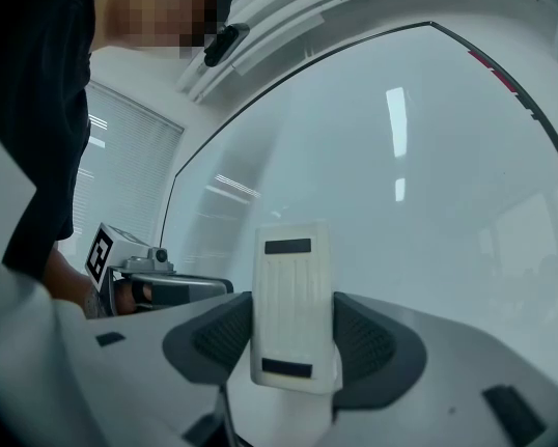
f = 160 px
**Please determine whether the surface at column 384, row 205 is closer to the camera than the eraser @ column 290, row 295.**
no

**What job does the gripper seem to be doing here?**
It seems to be wiping a whiteboard, or getting ready to wipe it.

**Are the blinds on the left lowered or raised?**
The blinds are lowered over the window.

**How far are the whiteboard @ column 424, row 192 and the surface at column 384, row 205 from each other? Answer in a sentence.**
The straight-line distance between the whiteboard @ column 424, row 192 and the surface at column 384, row 205 is 46 mm.

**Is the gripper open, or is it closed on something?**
Closed on a white object

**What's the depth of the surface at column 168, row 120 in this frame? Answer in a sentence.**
The estimated depth of the surface at column 168, row 120 from the camera is 1069 mm.

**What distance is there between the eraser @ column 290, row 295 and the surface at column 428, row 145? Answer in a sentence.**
The distance separating the eraser @ column 290, row 295 and the surface at column 428, row 145 is roughly 212 mm.

